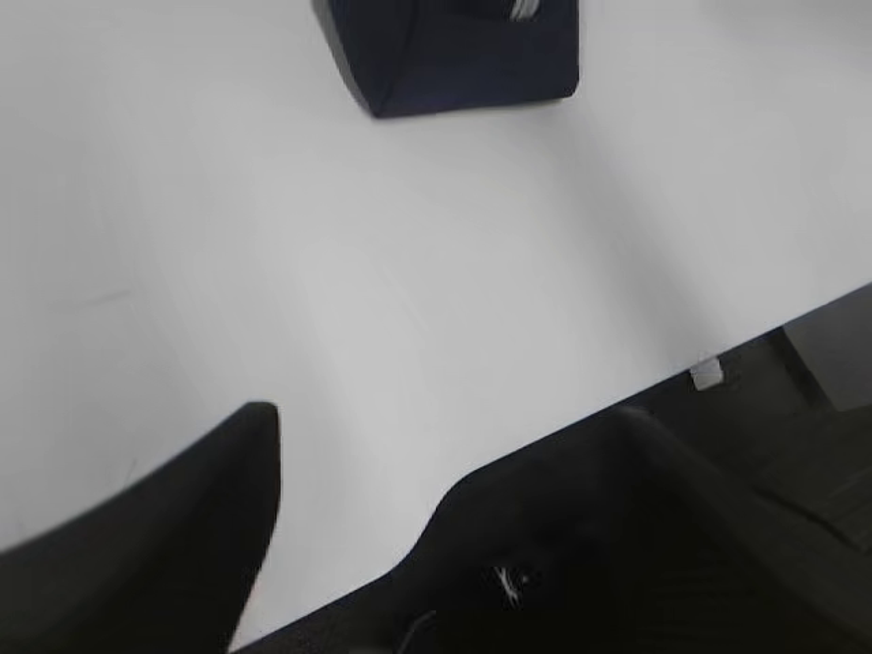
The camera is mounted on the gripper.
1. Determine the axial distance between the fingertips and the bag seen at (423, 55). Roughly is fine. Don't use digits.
twenty-eight centimetres
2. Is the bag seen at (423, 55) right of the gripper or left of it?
left
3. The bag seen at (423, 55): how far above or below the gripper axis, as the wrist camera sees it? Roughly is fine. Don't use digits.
seven centimetres up
